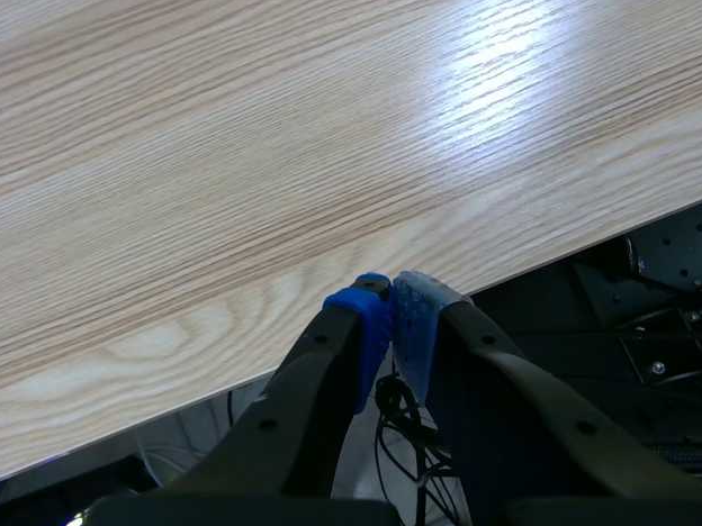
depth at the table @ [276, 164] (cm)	19.3
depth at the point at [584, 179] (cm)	17.4
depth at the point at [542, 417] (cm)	6.5
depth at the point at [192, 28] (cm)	21.4
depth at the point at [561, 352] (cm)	36.4
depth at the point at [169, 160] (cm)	20.1
